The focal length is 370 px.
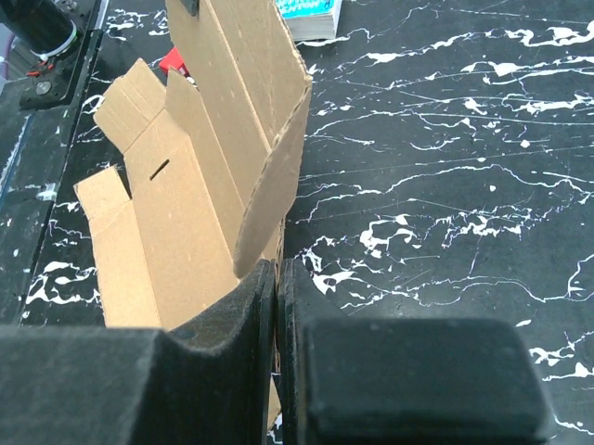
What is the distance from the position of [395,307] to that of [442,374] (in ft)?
0.797

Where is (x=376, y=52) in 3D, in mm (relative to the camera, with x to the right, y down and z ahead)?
(78, -172, 360)

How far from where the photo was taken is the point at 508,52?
327 mm

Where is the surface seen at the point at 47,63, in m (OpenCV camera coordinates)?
(-0.318, -0.207, 0.460)

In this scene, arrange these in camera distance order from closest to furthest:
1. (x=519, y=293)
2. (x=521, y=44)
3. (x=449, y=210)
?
(x=519, y=293), (x=449, y=210), (x=521, y=44)

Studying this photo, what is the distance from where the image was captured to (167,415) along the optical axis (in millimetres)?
40

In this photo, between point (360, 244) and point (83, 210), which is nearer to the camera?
point (360, 244)

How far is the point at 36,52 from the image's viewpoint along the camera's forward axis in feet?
1.483

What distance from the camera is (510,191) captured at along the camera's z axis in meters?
0.277

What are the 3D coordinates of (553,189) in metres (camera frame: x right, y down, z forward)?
(0.192, -0.027, 0.271)

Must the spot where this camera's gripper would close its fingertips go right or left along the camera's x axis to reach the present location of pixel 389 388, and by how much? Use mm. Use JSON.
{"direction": "right", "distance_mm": 16}

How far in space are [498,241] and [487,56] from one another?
7.12 inches

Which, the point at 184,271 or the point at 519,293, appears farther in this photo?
the point at 184,271

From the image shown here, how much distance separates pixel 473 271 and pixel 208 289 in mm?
195

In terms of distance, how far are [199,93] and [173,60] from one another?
0.170m

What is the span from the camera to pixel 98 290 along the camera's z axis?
322 mm

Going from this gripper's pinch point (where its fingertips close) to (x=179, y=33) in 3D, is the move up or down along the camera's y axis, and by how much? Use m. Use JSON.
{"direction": "up", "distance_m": 0.146}

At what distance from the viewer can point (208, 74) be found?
21.5 centimetres

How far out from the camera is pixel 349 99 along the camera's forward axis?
34.4 centimetres

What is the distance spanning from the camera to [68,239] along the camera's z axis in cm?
35.2

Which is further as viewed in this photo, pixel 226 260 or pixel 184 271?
pixel 184 271

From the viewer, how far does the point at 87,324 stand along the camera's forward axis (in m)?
0.310

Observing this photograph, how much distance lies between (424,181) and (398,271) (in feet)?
0.259

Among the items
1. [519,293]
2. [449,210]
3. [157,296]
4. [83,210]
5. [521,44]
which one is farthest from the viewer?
[83,210]

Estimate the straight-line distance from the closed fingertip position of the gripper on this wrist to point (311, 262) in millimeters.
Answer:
142

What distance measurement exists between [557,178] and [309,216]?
0.192 m

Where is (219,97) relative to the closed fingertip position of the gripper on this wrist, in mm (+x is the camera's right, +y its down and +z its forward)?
(-36, -89, 56)
